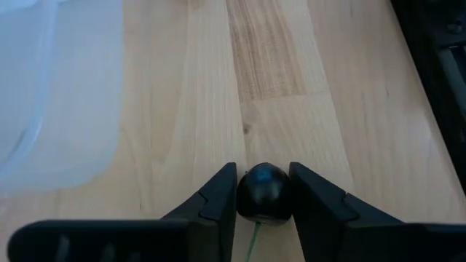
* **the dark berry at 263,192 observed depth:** 4 in.
